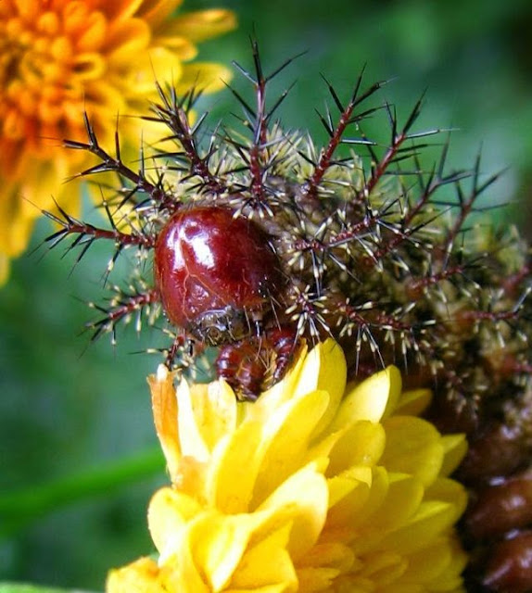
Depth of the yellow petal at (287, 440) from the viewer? 5.4 centimeters.
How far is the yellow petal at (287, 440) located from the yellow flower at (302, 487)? 0.2 centimeters.
